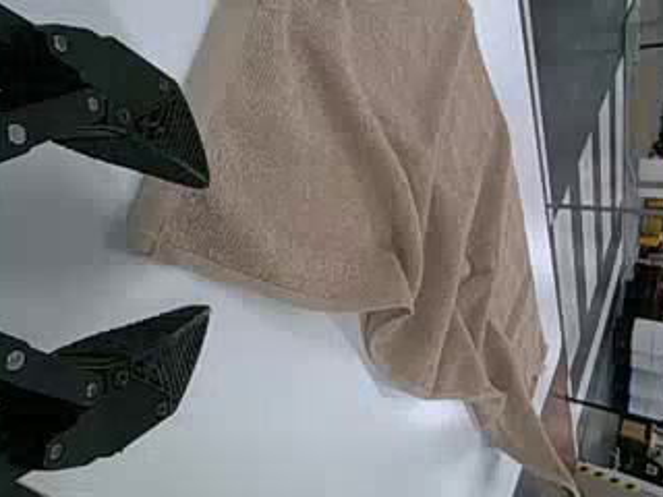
In this image, the depth of the spot at 581,121 is roughly 4.12 m.
Measured in 3D, the distance from the spot at 581,121 to the spot at 413,168 is 4.59 m.
Subtracting the depth of the spot at 564,274 from that of the spot at 618,266 gives 2.70 m.
